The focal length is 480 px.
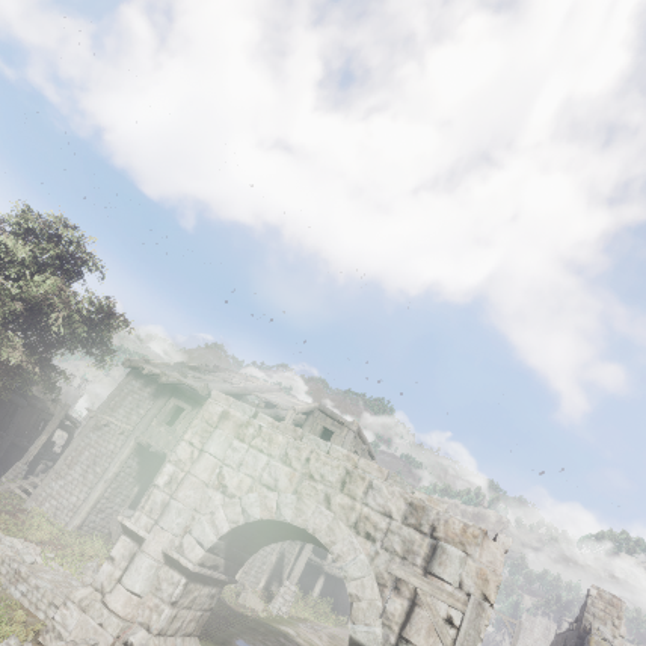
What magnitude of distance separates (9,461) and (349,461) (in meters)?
31.2

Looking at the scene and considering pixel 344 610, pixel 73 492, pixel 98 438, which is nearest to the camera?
pixel 73 492

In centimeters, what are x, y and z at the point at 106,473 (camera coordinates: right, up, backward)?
(-910, -635, -1922)

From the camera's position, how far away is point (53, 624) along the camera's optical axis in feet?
31.6

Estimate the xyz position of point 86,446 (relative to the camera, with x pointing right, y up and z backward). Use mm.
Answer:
(-10589, -5567, -20455)

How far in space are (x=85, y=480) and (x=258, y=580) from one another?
9.35m

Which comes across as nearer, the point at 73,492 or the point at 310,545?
the point at 73,492

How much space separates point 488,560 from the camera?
9761 mm

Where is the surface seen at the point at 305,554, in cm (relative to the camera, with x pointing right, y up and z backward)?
(-85, -1016, -2079)

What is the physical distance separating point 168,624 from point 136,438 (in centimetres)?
1120

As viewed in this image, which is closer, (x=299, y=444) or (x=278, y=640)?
(x=299, y=444)

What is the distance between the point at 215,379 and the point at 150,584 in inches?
555

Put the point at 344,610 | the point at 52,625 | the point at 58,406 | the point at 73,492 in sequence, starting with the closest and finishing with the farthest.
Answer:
the point at 52,625, the point at 73,492, the point at 58,406, the point at 344,610

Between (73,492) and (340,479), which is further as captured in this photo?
(73,492)

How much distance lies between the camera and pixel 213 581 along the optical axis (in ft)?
37.5

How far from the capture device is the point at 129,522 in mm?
10627

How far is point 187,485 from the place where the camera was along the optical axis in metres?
10.9

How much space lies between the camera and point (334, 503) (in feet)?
34.6

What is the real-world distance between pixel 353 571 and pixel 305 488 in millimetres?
1964

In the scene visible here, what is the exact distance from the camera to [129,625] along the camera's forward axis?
955 centimetres

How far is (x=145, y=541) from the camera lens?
10.4 metres

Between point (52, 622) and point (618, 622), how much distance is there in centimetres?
2203

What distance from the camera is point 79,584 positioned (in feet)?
40.5
